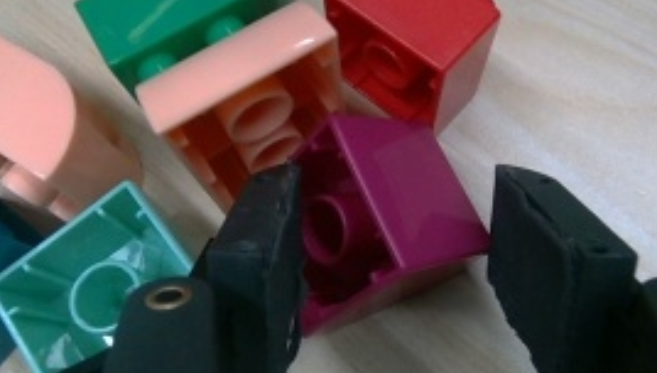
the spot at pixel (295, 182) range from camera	87 millimeters.
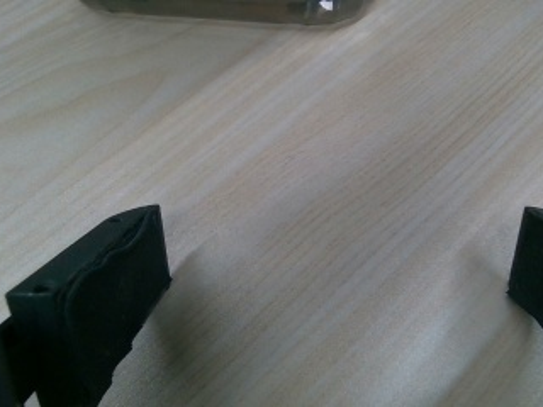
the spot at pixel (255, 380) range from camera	91 millimeters.
